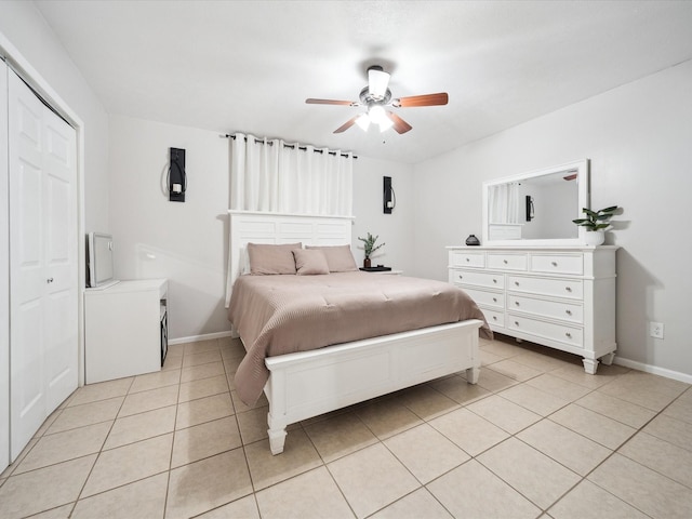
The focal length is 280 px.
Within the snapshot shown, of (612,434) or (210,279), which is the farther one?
(210,279)

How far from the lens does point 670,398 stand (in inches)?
80.0

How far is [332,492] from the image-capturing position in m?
1.27

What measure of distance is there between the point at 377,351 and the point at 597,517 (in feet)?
3.74

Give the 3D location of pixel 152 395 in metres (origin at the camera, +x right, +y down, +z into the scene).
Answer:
(-1.43, 1.01, 2.12)

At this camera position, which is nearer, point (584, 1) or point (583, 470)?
point (583, 470)

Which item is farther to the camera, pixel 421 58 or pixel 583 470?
pixel 421 58

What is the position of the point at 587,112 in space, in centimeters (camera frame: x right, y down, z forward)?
(236, -143, 279)

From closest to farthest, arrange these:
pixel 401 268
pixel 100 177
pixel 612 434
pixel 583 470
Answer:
pixel 583 470, pixel 612 434, pixel 100 177, pixel 401 268

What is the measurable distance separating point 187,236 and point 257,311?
1.95 metres

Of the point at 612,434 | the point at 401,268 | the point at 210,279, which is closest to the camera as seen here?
the point at 612,434

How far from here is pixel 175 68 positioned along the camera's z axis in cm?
229

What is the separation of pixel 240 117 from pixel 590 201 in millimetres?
3726

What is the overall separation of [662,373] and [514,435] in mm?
1841

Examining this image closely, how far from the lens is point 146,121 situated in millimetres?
3168

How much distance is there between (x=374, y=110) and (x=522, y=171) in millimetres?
2091

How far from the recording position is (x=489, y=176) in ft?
12.2

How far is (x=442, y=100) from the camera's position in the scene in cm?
212

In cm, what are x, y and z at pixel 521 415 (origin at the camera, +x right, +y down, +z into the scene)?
(113, 101, 184)

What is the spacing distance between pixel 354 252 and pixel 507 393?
277 centimetres

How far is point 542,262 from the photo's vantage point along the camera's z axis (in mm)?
2781

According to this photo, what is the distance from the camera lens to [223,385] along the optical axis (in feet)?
7.52

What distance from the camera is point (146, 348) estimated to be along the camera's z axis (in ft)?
8.11
